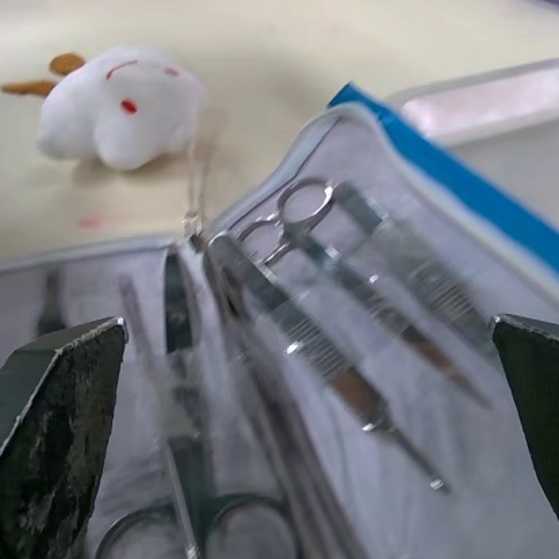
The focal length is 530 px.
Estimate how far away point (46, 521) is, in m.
0.065
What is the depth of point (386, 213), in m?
0.164
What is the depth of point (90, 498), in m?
0.077
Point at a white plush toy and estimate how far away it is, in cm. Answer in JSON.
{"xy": [126, 111], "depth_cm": 25.3}
